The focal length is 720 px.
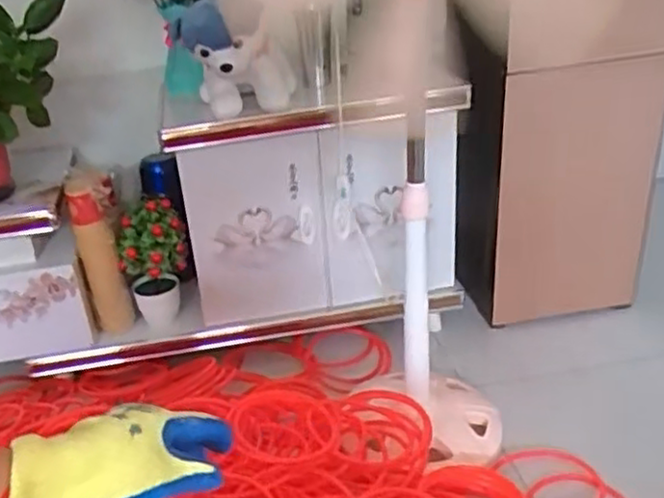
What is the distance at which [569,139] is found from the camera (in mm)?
1425

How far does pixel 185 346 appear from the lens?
1.351 m

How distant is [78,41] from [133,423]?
104.5cm

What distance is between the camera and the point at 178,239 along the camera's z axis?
1.291 metres

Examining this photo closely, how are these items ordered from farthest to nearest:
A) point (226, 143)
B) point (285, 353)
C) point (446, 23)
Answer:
point (285, 353) → point (226, 143) → point (446, 23)

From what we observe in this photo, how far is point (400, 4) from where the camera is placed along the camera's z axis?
104.8 cm

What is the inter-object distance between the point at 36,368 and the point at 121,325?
0.586ft

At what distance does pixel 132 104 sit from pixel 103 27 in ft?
0.475

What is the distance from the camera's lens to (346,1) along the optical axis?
1.139m

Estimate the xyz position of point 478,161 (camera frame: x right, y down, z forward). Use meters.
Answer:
(0.281, -0.169, 1.432)

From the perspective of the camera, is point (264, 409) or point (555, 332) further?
point (555, 332)

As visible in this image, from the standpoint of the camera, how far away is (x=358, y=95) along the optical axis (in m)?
1.303

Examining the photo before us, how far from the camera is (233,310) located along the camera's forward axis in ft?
4.447

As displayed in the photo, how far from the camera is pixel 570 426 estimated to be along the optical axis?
1.435 m

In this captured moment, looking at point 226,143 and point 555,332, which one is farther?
point 555,332

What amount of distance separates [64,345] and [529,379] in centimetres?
88.5

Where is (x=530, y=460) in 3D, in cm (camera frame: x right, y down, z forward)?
(30.7, 33.1, 113.9)

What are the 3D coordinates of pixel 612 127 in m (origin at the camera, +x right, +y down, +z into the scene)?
(0.525, -0.227, 1.415)

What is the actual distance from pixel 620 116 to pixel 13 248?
1.138 meters

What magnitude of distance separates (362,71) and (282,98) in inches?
6.07

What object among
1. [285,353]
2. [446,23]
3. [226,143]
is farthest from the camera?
[285,353]

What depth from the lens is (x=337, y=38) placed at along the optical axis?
1.220 metres

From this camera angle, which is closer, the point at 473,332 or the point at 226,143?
the point at 226,143
